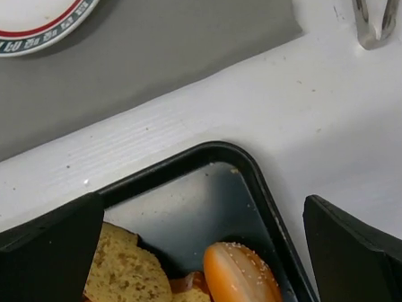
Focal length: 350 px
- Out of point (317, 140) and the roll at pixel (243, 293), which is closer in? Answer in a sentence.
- In the depth comparison of point (317, 140) and the roll at pixel (243, 293), the closer one is the roll at pixel (243, 293).
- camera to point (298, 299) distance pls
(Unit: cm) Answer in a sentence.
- Point (298, 299) appears at a camera distance of 28.4 centimeters.
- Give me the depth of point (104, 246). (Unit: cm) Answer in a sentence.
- Point (104, 246) is at a depth of 29.2 centimeters.
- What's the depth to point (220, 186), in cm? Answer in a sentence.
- Point (220, 186) has a depth from the camera of 30.2 centimeters.
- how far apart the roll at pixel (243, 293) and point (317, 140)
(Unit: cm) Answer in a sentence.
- The segment joining the roll at pixel (243, 293) and point (317, 140) has a length of 13.6 centimeters.
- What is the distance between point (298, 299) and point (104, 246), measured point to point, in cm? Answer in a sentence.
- Point (104, 246) lies at a distance from point (298, 299) of about 16.7 centimeters.
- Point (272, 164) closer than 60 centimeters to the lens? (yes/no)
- Yes.
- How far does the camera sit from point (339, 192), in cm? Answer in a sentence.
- The photo places point (339, 192) at a depth of 28.5 centimeters.
